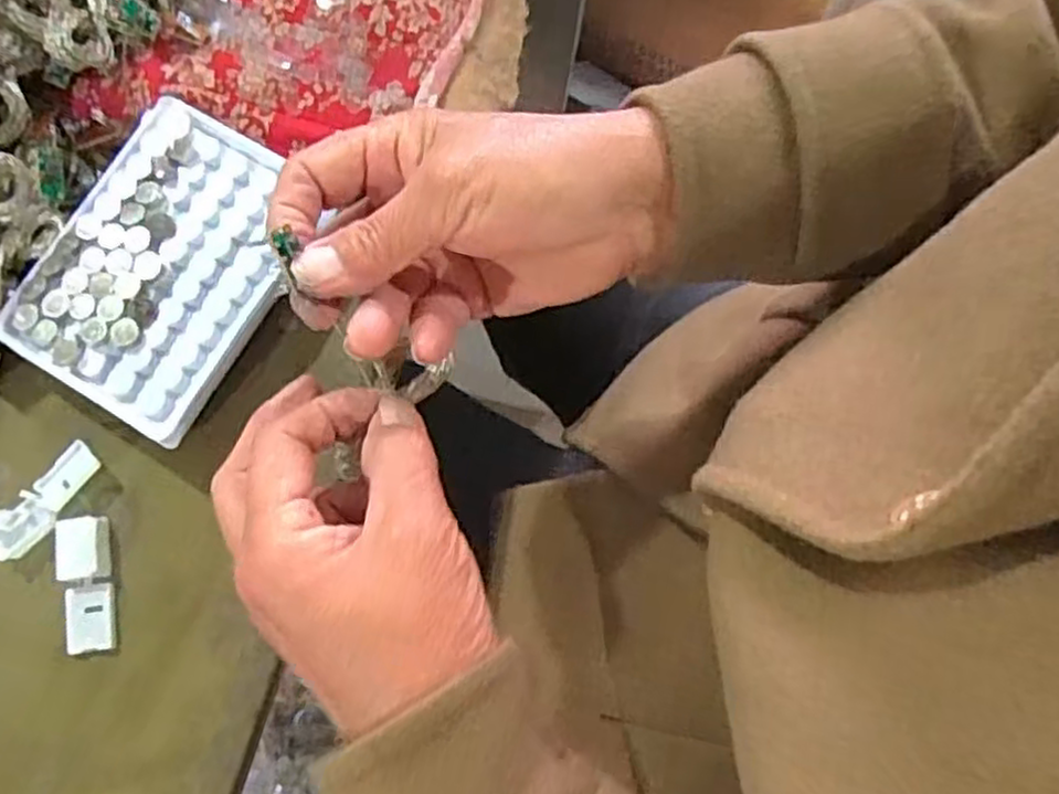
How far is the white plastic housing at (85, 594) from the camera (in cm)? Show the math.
Edge pixels: (79, 517), (90, 655)
Physical size: about 5.7 cm
Apparent size = sqrt((90 - 79)^2 + (655 - 517)^2) = 138 px
Focal length: about 800 px
Depth = focal length * physical size / apparent size = 800 * 5.7 / 138 = 33.0 cm
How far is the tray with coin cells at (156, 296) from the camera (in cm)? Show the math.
Edge pixels: (252, 140), (81, 397)
Physical size: about 13.2 cm
Apparent size = sqrt((252 - 81)^2 + (397 - 140)^2) = 309 px
Depth = focal length * physical size / apparent size = 800 * 13.2 / 309 = 34.2 cm
